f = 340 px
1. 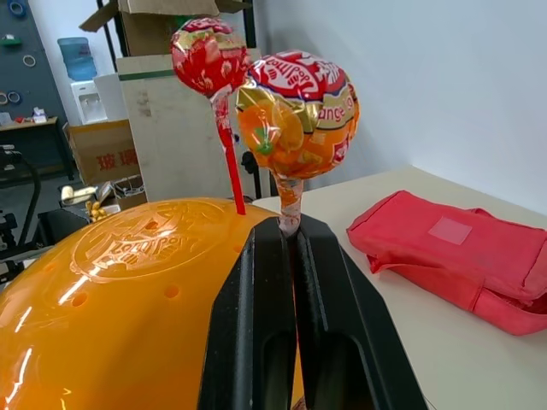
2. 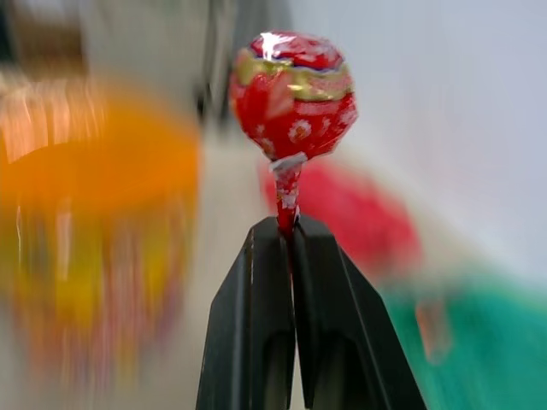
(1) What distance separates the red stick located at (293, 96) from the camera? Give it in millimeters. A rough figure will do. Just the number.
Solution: 73
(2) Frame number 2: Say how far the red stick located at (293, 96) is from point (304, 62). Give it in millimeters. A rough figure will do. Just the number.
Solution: 10
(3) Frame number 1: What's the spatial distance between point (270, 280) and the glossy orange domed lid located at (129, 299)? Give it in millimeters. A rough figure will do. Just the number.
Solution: 67
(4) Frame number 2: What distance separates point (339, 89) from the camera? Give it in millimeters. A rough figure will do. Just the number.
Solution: 80
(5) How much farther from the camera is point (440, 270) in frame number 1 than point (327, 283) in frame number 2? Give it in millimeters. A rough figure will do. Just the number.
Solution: 322
